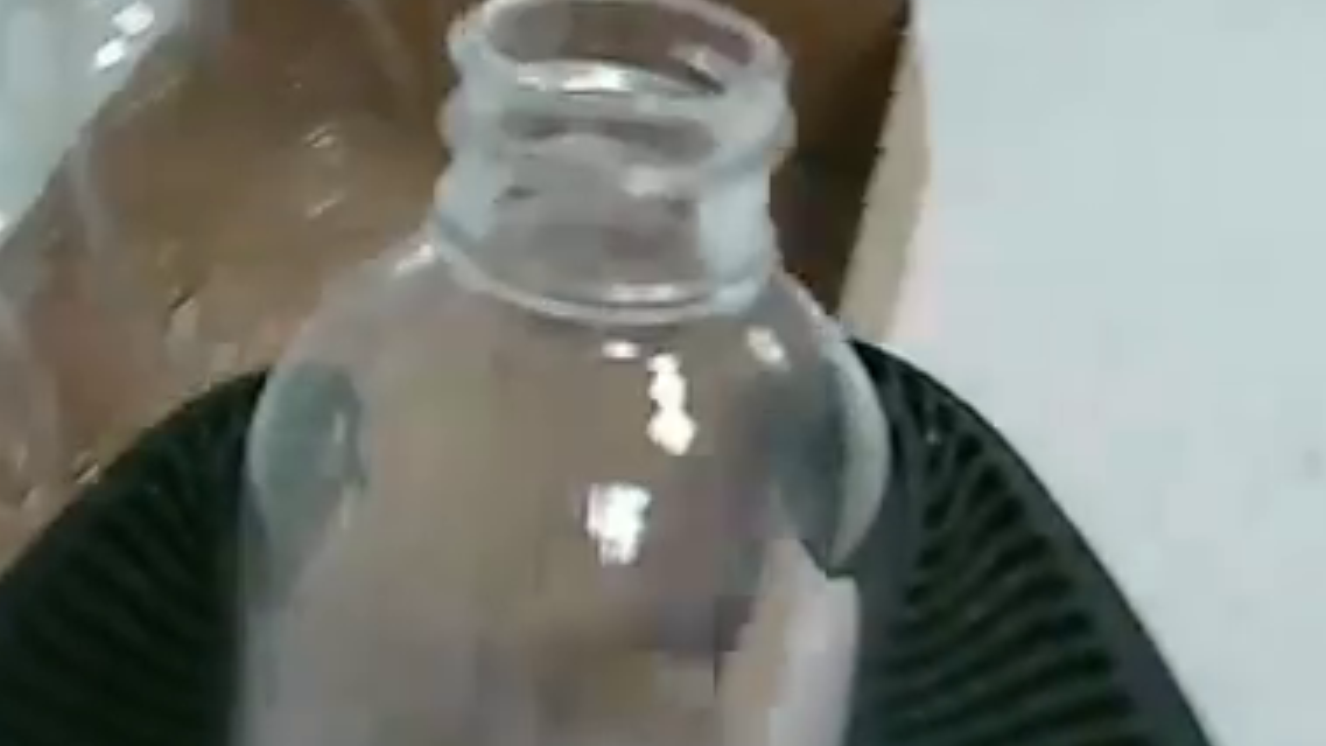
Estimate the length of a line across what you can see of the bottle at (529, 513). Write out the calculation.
Physical size ≈ 4.5 cm
Edge pixels: (250, 513), (872, 513)
Apparent size = 872 − 250 = 622 px
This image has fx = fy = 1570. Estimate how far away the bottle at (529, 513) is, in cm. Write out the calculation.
Depth = focal length × physical size ÷ apparent size = 1570 × 4.5 ÷ 622 = 11.4 cm
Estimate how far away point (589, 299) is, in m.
0.111
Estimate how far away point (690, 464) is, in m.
0.109
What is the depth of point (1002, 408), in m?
0.292
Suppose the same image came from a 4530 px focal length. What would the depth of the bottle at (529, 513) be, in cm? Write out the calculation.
Depth = focal length × physical size ÷ apparent size = 4530 × 4.5 ÷ 622 = 32.8 cm
